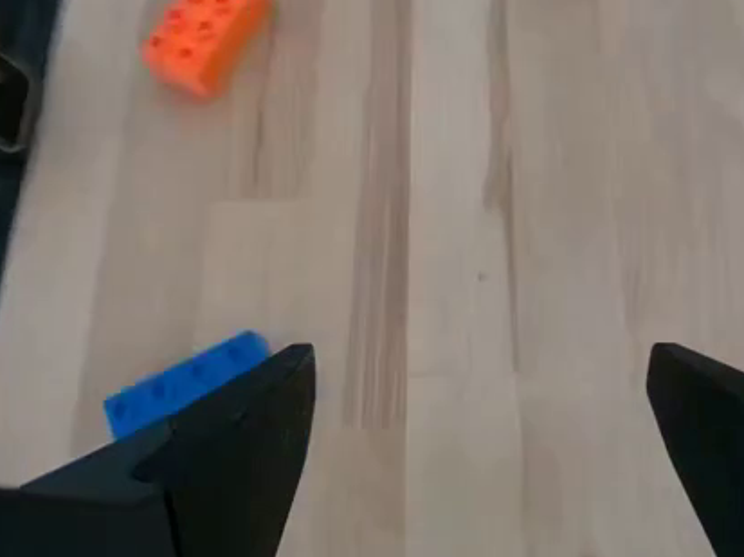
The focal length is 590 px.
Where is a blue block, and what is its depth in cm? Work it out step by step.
Location: (168, 390)
Endpoints: (108, 420), (267, 344)
Size in the image = √((267 − 108)² + (420 − 344)²) = 176 px
Actual size ≈ 6.4 cm
Depth = focal length × actual size ÷ size in the image = 590 × 6.4 ÷ 176 = 21.5 cm
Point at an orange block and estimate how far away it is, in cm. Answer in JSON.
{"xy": [213, 18], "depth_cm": 27.1}
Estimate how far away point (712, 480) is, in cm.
8.6
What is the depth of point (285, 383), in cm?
8.8
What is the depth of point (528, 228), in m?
0.26
